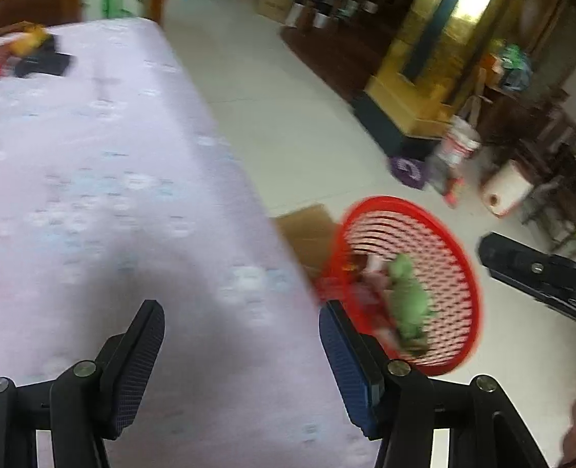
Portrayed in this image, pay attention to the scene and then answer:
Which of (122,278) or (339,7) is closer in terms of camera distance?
(122,278)

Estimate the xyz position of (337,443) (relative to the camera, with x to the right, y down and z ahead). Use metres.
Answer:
(0.045, 0.164, 0.207)

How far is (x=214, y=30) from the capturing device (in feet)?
7.629

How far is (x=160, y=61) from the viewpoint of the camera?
431 millimetres

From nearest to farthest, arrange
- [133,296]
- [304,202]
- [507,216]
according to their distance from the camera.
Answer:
1. [133,296]
2. [304,202]
3. [507,216]

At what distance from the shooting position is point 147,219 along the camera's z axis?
27.1 centimetres

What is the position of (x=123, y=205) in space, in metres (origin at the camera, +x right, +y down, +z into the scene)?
(-0.156, -0.026, 0.270)

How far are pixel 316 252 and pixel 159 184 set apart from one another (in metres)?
0.287

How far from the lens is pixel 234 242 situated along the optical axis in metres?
0.286

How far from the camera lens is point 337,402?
22.8cm

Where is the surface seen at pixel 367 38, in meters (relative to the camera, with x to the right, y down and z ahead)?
(0.762, -1.704, 2.346)

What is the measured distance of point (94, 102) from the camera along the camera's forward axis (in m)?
0.336

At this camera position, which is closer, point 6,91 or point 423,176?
point 6,91

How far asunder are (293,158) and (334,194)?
0.280 m

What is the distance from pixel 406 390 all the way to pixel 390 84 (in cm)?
203.1

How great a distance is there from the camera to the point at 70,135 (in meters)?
0.295

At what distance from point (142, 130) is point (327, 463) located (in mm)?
390

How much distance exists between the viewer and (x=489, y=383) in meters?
0.071

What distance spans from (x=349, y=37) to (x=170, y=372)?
2956 millimetres

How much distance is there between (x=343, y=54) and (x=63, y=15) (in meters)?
2.270

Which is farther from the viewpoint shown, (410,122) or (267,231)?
(410,122)

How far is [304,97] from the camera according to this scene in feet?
6.624

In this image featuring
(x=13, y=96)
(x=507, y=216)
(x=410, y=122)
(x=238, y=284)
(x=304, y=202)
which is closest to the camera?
(x=238, y=284)
